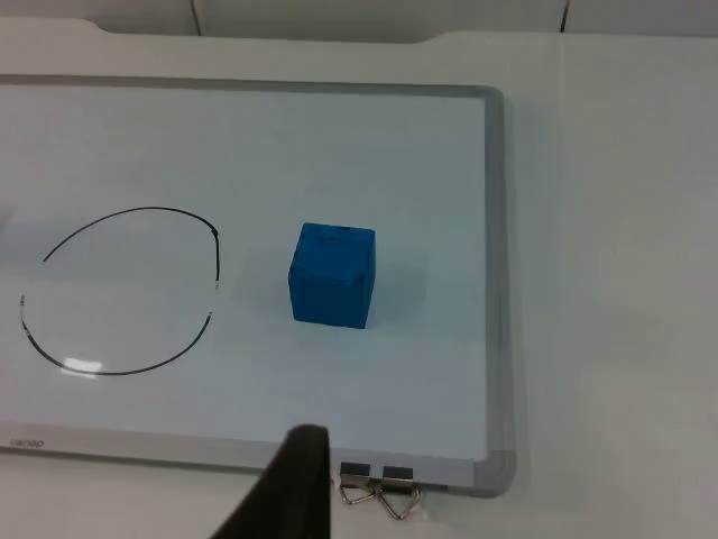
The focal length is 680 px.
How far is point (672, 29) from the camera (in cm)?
70.9
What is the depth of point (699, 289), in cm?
47.9
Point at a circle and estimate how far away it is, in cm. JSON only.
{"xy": [122, 291], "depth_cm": 49.7}
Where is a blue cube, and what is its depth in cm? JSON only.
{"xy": [332, 275], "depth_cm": 42.7}
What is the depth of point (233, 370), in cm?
44.8
